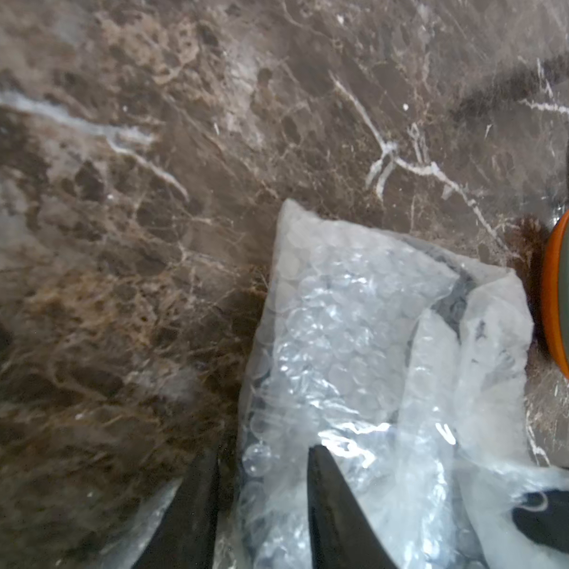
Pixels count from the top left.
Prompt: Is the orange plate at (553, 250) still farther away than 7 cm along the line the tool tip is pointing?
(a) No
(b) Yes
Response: b

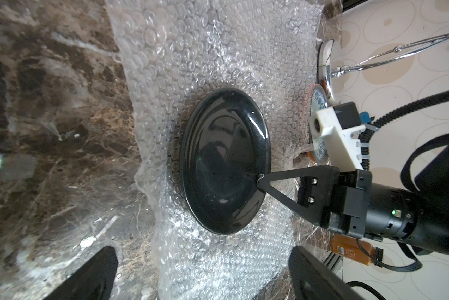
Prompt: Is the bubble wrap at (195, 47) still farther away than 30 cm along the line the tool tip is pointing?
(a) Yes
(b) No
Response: b

